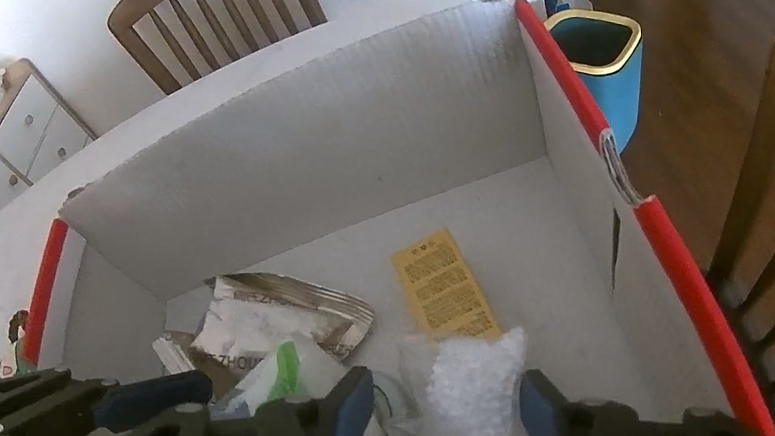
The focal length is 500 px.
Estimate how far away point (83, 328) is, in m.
0.223
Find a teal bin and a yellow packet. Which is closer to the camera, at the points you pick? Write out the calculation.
Teal bin: at (601, 45), depth ~ 105.7 cm
Yellow packet: at (446, 301), depth ~ 21.7 cm
Depths: 21.7 < 105.7
Closer to the camera: yellow packet
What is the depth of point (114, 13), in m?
0.804
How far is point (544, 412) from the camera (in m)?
0.108
